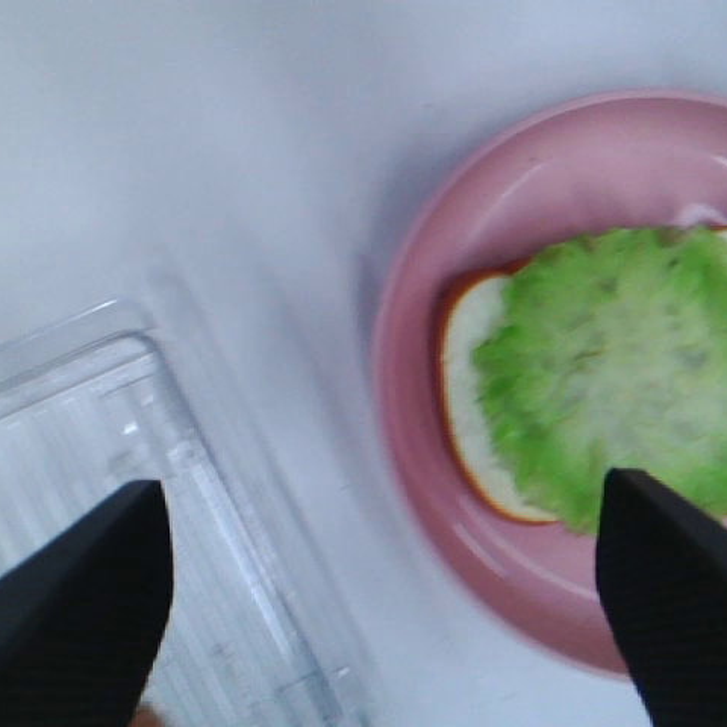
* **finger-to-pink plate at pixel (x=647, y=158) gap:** 21.2 centimeters
